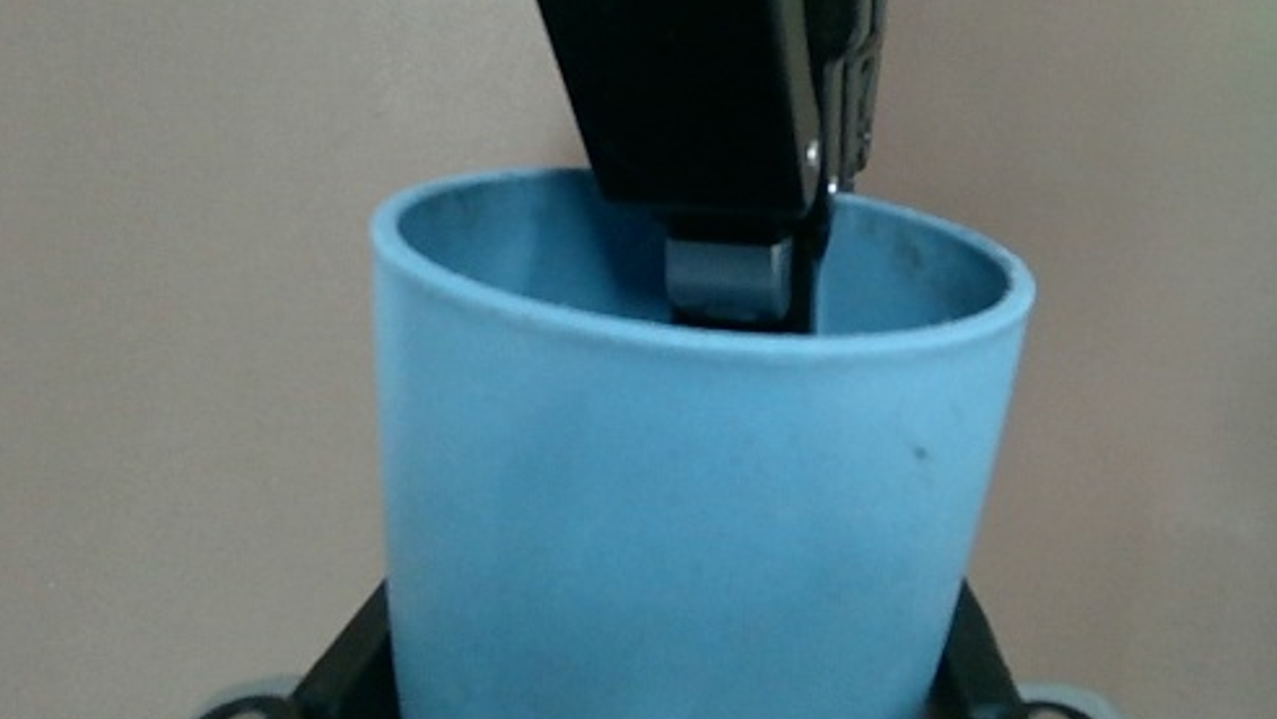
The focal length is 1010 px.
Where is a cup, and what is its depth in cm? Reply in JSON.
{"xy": [681, 543], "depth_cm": 9.6}
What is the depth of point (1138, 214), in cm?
53.3
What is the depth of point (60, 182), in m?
0.43
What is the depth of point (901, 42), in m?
0.52
